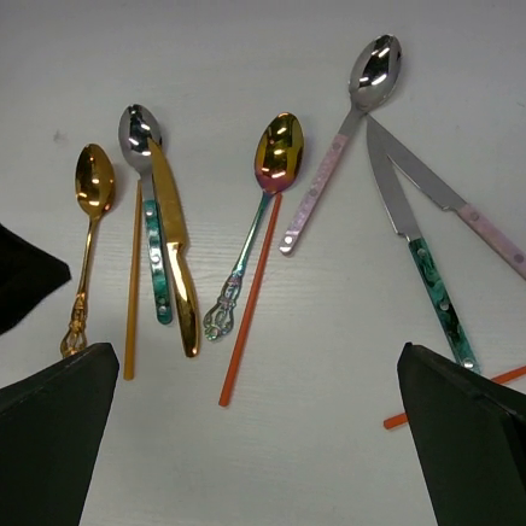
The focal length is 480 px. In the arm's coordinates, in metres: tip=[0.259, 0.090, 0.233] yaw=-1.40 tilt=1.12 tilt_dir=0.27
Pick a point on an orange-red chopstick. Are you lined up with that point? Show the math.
Orange-red chopstick: pixel (514, 374)
Spot straight below the gripper: (322, 389)
Gap right in the image ~ 0.138 m
Gap up in the image ~ 0.008 m
Image right, in the arm's axes = (cos(yaw), sin(yaw)) = (cos(-1.40), sin(-1.40)) = (0.170, -0.985)
Image up, in the arm's axes = (-sin(yaw), cos(yaw)) = (0.985, 0.170)
Move = gap right * image right + gap up * image up = 0.138 * (0.170, -0.985) + 0.008 * (0.985, 0.170) = (0.031, -0.135) m
New position = tip + move = (0.259, 0.090) + (0.031, -0.135) = (0.290, -0.045) m
Length of the move = sqrt(0.031**2 + (-0.135)**2) = 0.139 m
Lined up (within 0.02 m)? 0.139 >= 0.02, so no
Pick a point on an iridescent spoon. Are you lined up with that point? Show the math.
Iridescent spoon: pixel (280, 147)
Spot straight below the gripper: (322, 389)
Gap right in the image ~ -0.025 m
Gap up in the image ~ 0.196 m
Image right, in the arm's axes = (cos(yaw), sin(yaw)) = (cos(-1.40), sin(-1.40)) = (0.170, -0.985)
Image up, in the arm's axes = (-sin(yaw), cos(yaw)) = (0.985, 0.170)
Move = gap right * image right + gap up * image up = -0.025 * (0.170, -0.985) + 0.196 * (0.985, 0.170) = (0.189, 0.058) m
New position = tip + move = (0.259, 0.090) + (0.189, 0.058) = (0.448, 0.148) m
Length of the move = sqrt(0.189**2 + 0.058**2) = 0.198 m
Lined up (within 0.02 m)? 0.198 >= 0.02, so no
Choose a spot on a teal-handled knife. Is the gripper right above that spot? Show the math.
Teal-handled knife: pixel (398, 210)
Spot straight below the gripper: (322, 389)
Gap right in the image ~ 0.068 m
Gap up in the image ~ 0.142 m
Image right, in the arm's axes = (cos(yaw), sin(yaw)) = (cos(-1.40), sin(-1.40)) = (0.170, -0.985)
Image up, in the arm's axes = (-sin(yaw), cos(yaw)) = (0.985, 0.170)
Move = gap right * image right + gap up * image up = 0.068 * (0.170, -0.985) + 0.142 * (0.985, 0.170) = (0.151, -0.043) m
New position = tip + move = (0.259, 0.090) + (0.151, -0.043) = (0.410, 0.047) m
Length of the move = sqrt(0.151**2 + (-0.043)**2) = 0.157 m
Lined up (within 0.02 m)? 0.157 >= 0.02, so no
